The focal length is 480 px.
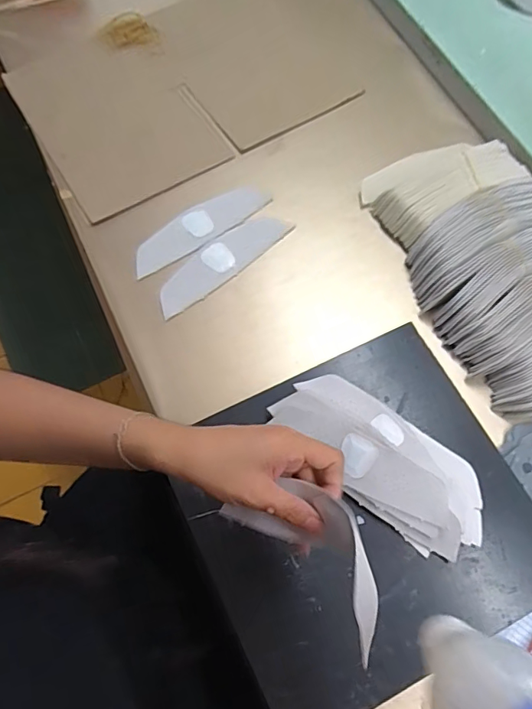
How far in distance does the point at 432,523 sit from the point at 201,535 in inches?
8.42

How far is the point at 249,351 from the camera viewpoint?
543 mm

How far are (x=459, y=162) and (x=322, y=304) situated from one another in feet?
0.75

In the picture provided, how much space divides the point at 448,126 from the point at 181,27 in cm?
40.4

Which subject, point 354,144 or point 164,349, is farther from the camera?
point 354,144

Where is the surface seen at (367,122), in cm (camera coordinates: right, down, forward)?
(13.6, -29.6, 66.4)

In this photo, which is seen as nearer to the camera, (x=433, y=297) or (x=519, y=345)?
(x=519, y=345)

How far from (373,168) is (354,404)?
1.138ft

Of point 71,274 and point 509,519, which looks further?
point 71,274

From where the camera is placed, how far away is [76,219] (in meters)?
0.64

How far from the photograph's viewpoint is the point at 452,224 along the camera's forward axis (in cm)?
54.1

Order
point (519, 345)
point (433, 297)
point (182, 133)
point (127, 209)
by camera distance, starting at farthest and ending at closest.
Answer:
point (182, 133) > point (127, 209) > point (433, 297) > point (519, 345)

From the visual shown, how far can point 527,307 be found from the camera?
489 mm

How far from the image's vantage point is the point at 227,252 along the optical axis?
594 millimetres

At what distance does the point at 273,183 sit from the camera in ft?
2.10

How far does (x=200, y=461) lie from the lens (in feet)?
1.05

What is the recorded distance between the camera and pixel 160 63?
768 millimetres

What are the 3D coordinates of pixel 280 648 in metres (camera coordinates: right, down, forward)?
(0.013, 0.258, 0.381)

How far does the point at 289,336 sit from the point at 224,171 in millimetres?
248

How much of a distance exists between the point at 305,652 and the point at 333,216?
48.7 centimetres

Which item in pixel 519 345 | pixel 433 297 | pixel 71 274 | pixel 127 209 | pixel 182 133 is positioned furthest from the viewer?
pixel 71 274

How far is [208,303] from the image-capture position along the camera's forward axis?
1.852ft

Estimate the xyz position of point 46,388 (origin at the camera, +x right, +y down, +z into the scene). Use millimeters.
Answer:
(-172, 31, 384)
